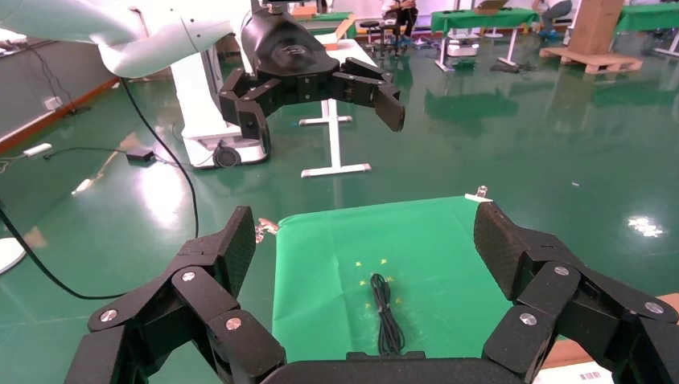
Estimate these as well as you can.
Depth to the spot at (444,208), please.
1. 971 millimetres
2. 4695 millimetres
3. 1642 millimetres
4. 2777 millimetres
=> 1.
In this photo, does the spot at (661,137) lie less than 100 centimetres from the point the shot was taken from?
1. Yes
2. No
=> 2.
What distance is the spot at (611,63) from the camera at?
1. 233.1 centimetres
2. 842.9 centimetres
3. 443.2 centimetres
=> 1.
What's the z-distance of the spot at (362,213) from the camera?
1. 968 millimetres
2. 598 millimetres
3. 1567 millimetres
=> 1.
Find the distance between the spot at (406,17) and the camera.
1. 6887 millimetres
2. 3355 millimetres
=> 2.
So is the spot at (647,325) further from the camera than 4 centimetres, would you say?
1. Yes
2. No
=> 1.
